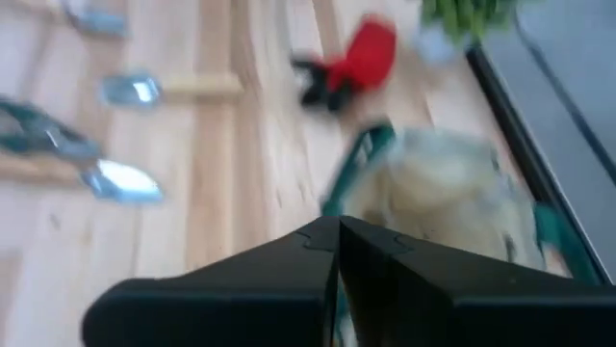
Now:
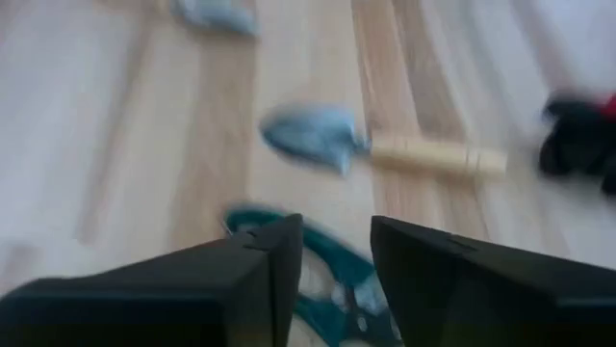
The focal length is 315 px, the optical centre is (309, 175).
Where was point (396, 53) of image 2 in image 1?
[223, 41]
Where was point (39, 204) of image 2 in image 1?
out of view
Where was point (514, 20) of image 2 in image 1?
[313, 16]
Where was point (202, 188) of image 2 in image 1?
[83, 126]
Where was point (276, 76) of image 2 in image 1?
[138, 60]
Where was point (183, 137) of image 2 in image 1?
[72, 99]
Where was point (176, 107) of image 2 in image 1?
[68, 82]
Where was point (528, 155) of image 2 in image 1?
[298, 98]
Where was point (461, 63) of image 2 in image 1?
[268, 45]
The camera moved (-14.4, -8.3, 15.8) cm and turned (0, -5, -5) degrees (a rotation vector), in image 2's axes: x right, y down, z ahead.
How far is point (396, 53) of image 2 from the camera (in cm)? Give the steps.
Same point in image 1: (223, 41)
Lens distortion: small
Without the rotation = (223, 41) rotated by (0, 5, 5) degrees = (264, 38)
Disparity in x = 264 - 396 = -132 px
Pixels from centre = 264 - 309 = -45 px
Depth = (focal length × move right - pixels from centre × move ahead) / disparity = (315 × (-14.4) - (-45) × 15.8) / (-132) = (-4536 - (-711)) / (-132) = -3825 / (-132) = 29.0 cm
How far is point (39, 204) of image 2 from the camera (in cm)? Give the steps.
Same point in image 1: out of view, so can't triangulate
Depth by eye ≈ 19.4 cm
